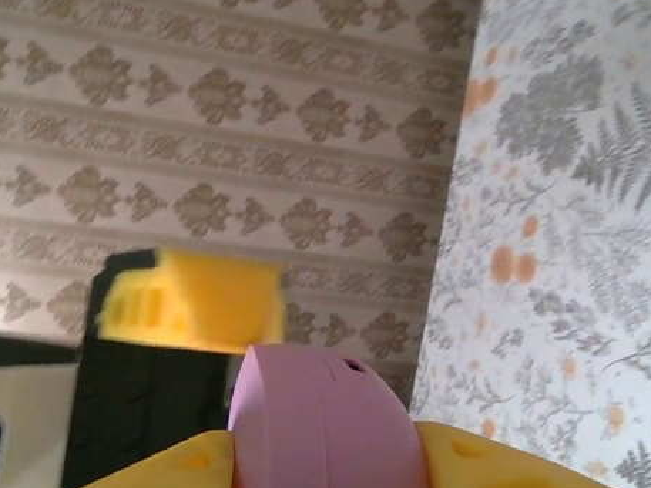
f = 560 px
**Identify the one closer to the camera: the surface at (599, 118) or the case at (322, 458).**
the case at (322, 458)

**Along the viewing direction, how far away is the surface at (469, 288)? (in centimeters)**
61.6 cm

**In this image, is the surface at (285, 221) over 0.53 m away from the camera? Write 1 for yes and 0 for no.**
1

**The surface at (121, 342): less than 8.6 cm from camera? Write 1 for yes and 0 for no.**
0

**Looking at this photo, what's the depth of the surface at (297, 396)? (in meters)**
0.081 m

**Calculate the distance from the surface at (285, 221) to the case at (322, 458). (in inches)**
26.0 in

